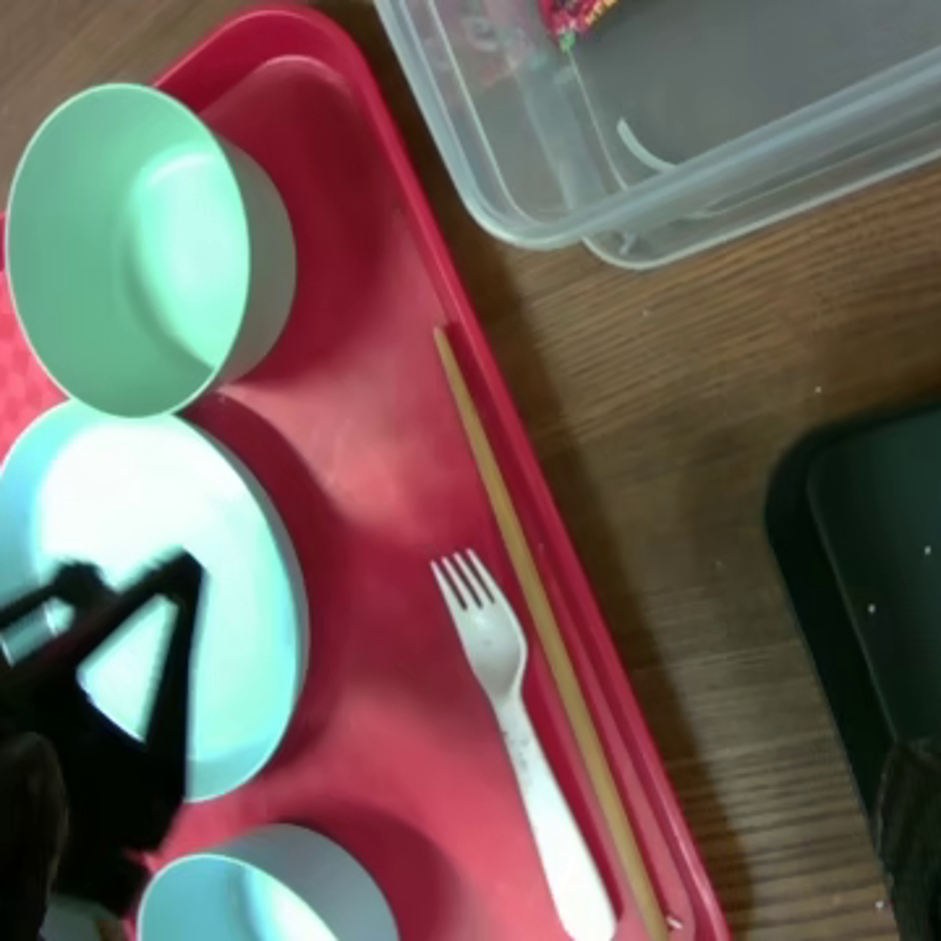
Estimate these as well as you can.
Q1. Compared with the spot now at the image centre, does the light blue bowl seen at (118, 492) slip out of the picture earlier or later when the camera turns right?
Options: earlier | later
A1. earlier

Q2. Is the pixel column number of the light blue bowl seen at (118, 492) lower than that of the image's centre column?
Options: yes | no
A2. yes

